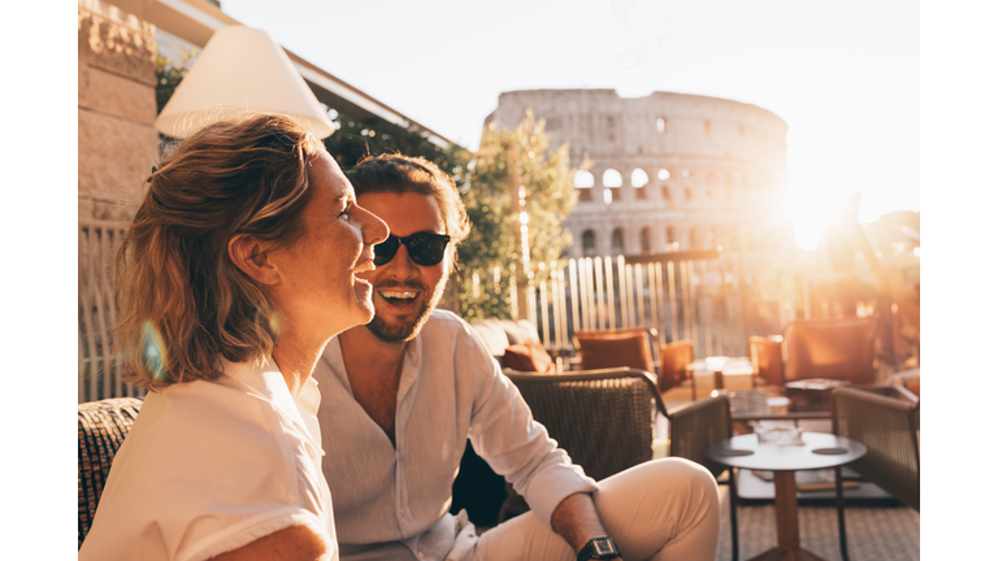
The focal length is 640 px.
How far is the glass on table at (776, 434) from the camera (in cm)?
294.7
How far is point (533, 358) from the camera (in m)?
4.03
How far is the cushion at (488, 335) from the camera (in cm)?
523.8
